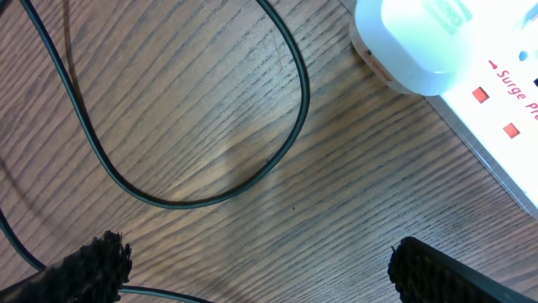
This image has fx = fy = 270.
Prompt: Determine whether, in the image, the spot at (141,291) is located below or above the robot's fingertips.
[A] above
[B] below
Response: [B]

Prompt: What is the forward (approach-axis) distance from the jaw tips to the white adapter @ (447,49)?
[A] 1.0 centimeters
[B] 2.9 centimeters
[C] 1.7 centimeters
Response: [B]

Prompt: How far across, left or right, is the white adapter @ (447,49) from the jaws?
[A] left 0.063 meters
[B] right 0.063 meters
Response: [B]

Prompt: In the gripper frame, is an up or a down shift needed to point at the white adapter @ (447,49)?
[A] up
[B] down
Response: [A]

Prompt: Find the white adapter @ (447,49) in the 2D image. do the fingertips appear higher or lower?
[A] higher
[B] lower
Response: [B]

